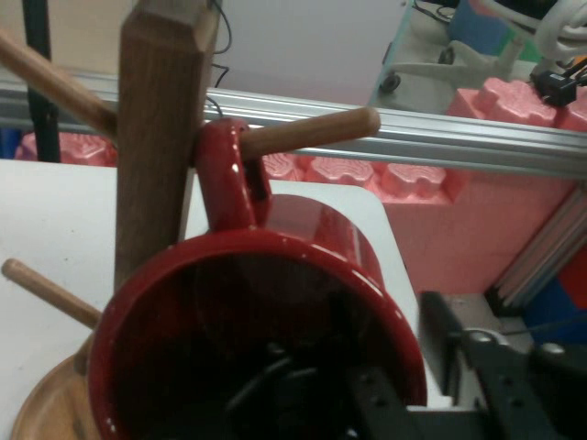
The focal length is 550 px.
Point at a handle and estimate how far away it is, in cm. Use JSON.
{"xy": [225, 179], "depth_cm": 16.5}
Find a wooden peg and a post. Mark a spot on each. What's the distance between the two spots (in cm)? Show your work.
Wooden peg: at (315, 131), depth ≈ 17.3 cm
Post: at (156, 137), depth ≈ 16.6 cm
Gap across the image ≈ 4.8 cm
Depth gap = 17.3 - 16.6 = 0.7 cm
Distance = sqrt(gap across the image^2 + depth gap^2) = sqrt(4.8^2 + 0.7^2) = 4.9 cm
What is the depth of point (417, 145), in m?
0.841
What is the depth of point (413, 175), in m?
1.036
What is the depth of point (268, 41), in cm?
93.3
